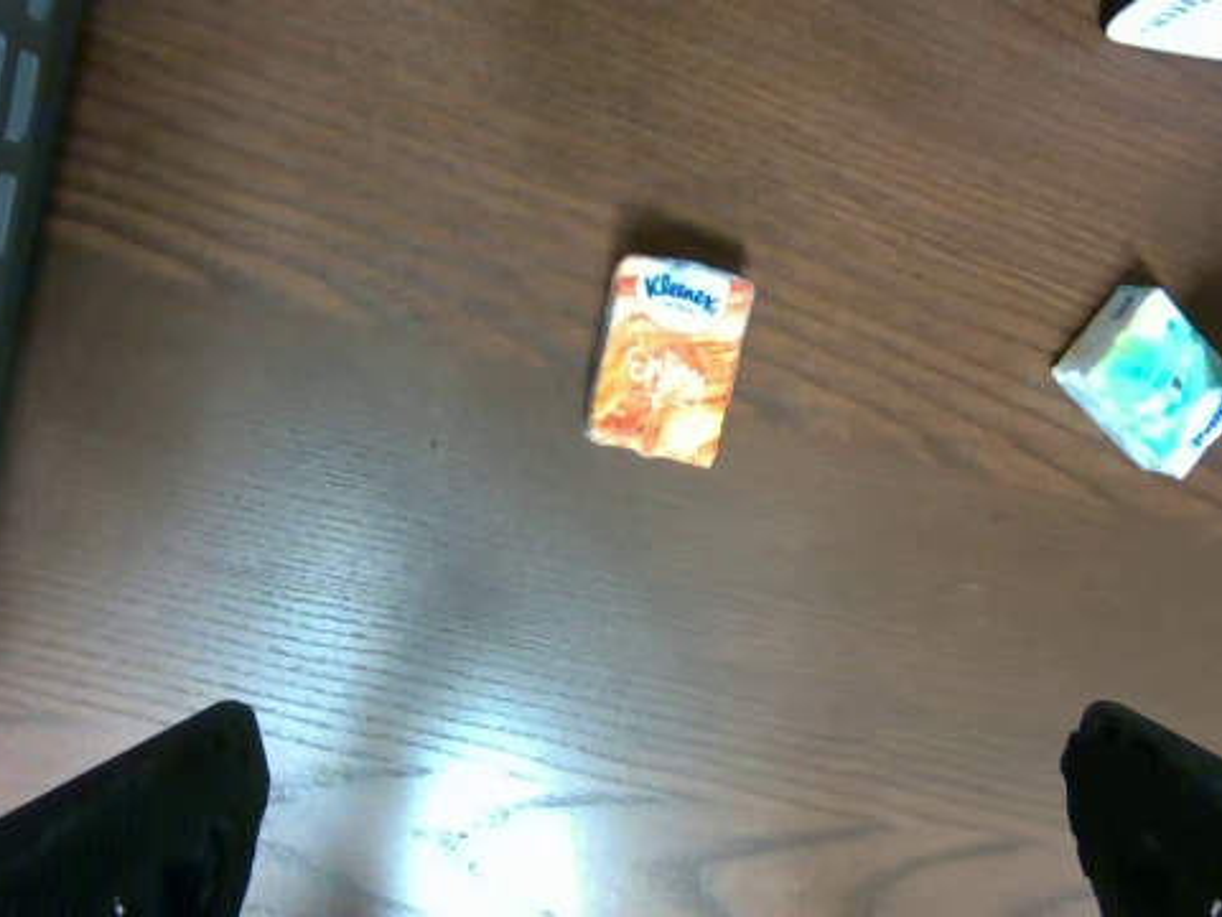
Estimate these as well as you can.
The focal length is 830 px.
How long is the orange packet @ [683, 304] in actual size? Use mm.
74mm
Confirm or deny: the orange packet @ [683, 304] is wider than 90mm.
no
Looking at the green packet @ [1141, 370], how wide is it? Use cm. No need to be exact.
7cm
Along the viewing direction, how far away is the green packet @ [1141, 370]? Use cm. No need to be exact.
35cm
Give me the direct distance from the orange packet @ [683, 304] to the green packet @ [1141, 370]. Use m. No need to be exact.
0.20m
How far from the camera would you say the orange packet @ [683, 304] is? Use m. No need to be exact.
0.31m
